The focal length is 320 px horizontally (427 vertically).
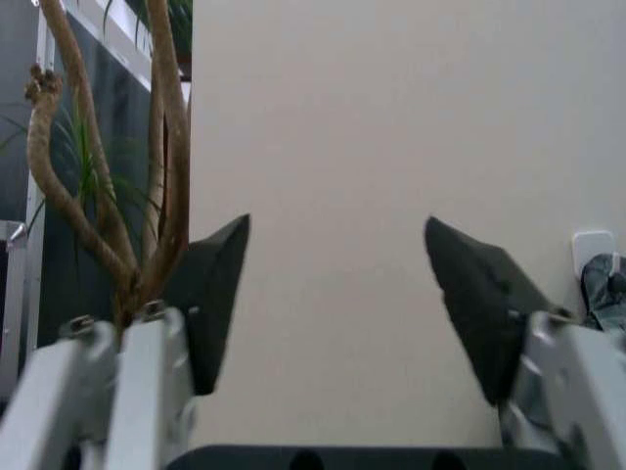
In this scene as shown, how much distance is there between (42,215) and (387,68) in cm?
103.0

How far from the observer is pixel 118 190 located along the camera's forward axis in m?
0.901

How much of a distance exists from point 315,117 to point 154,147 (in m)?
0.721

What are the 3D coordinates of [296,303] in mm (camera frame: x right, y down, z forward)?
(-25, 75, 493)

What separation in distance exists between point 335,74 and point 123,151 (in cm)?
103.1

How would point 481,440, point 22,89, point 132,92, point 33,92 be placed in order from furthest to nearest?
1. point 132,92
2. point 22,89
3. point 33,92
4. point 481,440

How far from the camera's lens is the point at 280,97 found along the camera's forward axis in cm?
52.8

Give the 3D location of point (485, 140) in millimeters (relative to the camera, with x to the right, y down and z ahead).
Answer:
(259, -110, 475)

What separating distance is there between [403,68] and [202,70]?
13.34 inches

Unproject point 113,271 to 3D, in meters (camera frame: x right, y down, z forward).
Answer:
(-0.542, 0.067, 0.858)

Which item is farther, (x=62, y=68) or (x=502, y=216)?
(x=62, y=68)

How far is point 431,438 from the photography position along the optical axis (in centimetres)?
44.7

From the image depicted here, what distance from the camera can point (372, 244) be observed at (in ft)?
1.593

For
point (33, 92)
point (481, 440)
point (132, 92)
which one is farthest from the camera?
point (132, 92)

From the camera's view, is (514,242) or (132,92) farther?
(132,92)

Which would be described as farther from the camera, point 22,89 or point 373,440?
point 22,89

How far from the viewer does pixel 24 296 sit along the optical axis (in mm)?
889

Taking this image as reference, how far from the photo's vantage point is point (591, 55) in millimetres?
463

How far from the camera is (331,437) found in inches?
18.38

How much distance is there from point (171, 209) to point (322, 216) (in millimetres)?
533

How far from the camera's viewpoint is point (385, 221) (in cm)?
48.5

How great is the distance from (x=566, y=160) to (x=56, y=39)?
50.74 inches

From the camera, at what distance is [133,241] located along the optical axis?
1.008 m
